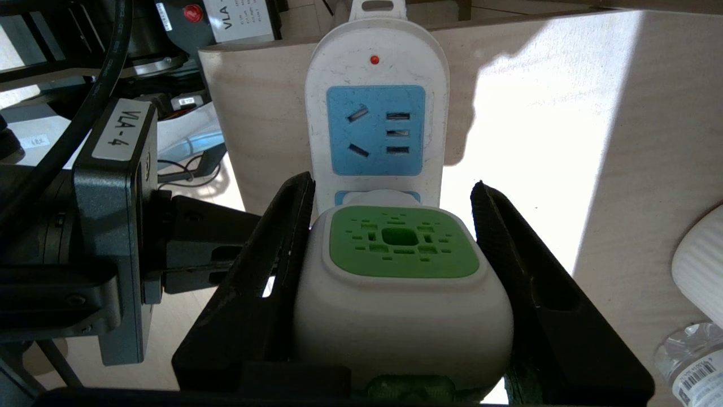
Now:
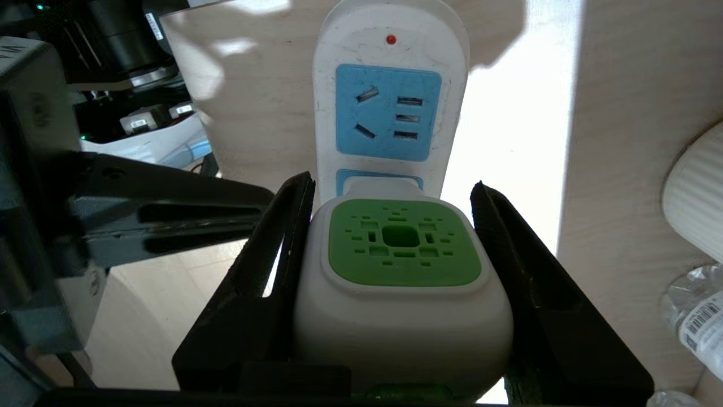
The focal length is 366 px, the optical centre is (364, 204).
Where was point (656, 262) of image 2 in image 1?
[657, 315]
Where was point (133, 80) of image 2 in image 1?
[137, 68]
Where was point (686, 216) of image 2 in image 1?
[695, 281]
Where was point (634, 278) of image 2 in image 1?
[634, 329]
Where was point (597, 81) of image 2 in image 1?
[627, 151]
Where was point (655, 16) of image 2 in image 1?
[691, 97]
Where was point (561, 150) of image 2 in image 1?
[584, 210]
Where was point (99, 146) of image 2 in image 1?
hidden
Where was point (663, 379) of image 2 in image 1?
out of view
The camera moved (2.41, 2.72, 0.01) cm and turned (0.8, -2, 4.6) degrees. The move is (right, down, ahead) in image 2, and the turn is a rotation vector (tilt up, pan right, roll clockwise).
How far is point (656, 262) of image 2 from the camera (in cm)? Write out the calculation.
In image 1: (657, 315)
Lens distortion: small
Corrected for the turn = (657, 315) rotated by (-0.8, 2, -4.6) degrees = (688, 299)
Shift in y = 299 - 262 = 37 px
Pixels from centre = 299 - 204 = 95 px
Depth = (focal length × move down - pixels from centre × move ahead) / shift = (366 × 2.72 - 95 × 0.01) / 37 = (995.52 - 0.95) / 37 = 994.57 / 37 = 26.9 cm
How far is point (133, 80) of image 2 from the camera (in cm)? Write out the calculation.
In image 1: (137, 68)
Lens distortion: small
Corrected for the turn = (137, 68) rotated by (-0.8, 2, -4.6) degrees = (146, 94)
Shift in y = 94 - 80 = 14 px
Pixels from centre = 94 - 204 = -110 px
Depth = (focal length × move down - pixels from centre × move ahead) / shift = (366 × 2.72 - (-110) × 0.01) / 14 = (995.52 - (-1.1)) / 14 = 996.62 / 14 = 71.2 cm
